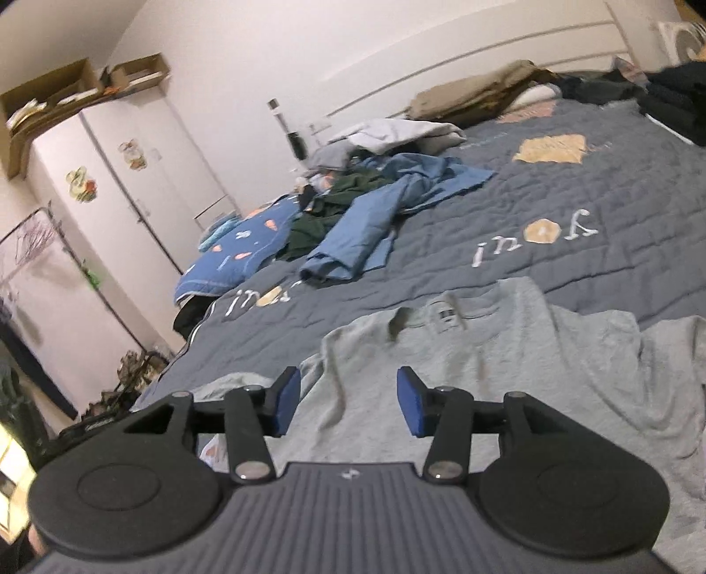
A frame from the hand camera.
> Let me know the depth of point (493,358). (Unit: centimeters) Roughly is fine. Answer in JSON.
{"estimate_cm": 29}
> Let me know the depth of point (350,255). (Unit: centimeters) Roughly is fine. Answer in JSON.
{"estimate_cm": 57}
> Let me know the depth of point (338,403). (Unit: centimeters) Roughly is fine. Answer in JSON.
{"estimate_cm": 34}
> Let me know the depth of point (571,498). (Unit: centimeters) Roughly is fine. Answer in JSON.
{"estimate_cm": 4}
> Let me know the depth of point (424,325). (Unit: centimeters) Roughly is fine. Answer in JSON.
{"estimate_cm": 37}
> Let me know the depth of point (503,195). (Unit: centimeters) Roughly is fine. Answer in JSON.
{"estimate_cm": 56}
